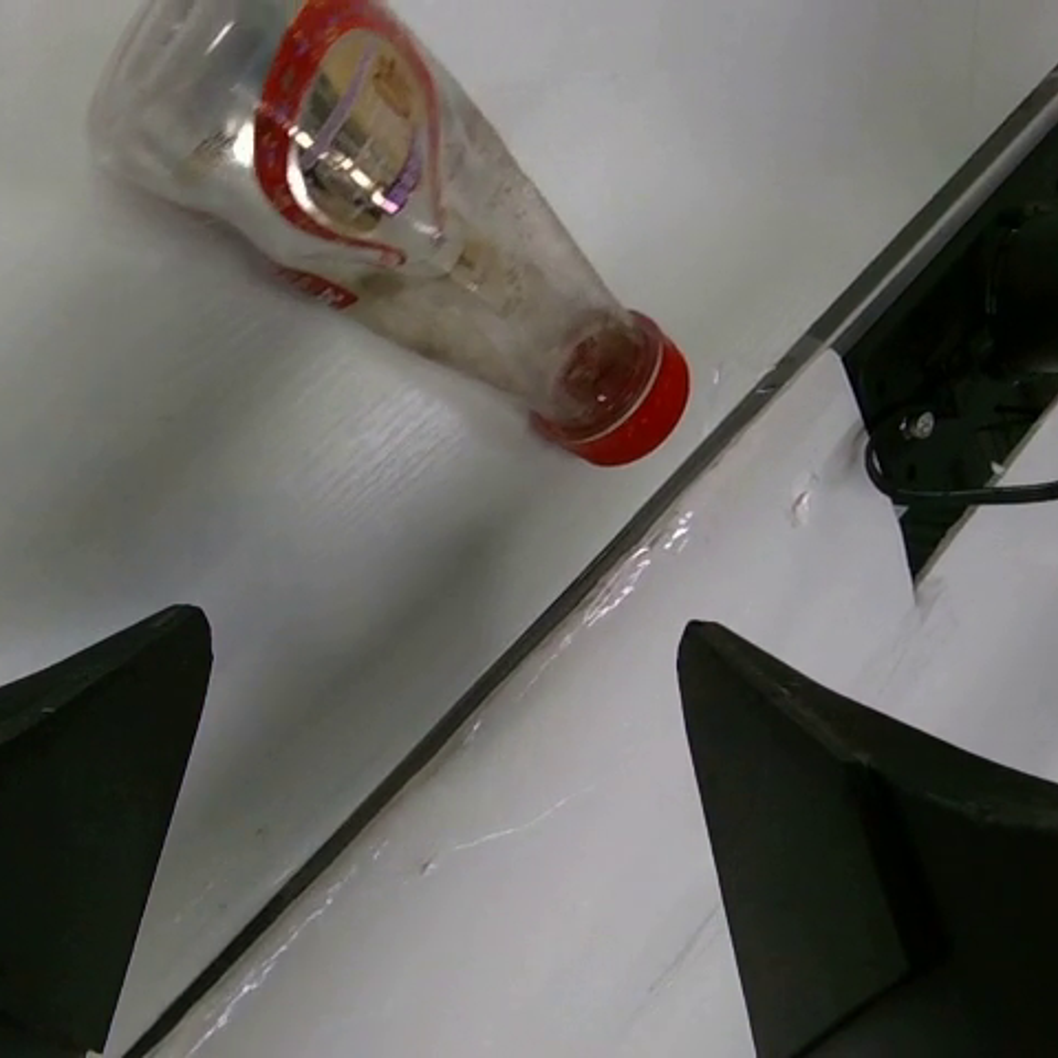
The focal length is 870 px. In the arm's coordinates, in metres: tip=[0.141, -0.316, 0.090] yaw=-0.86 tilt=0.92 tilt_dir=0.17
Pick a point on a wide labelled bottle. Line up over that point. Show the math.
Wide labelled bottle: pixel (300, 122)
Spot straight below the gripper: (277, 569)
Error right in the image: about -0.018 m (as if seen from straight overhead; perspective puts the point's pixel right of the landing spot)
Error up in the image: about 0.084 m
Image right, in the arm's axes = (cos(yaw), sin(yaw)) = (cos(-0.86), sin(-0.86)) = (0.652, -0.758)
Image up, in the arm's axes = (-sin(yaw), cos(yaw)) = (0.758, 0.652)
Move = error right * image right + error up * image up = -0.018 * (0.652, -0.758) + 0.084 * (0.758, 0.652) = (0.052, 0.068) m
Target = tip + move = (0.141, -0.316) + (0.052, 0.068) = (0.193, -0.248) m
Distance to move = sqrt(0.052^2 + 0.068^2) = 0.086 m
Already lined up (within 0.02 m)? 0.086 >= 0.02, so no
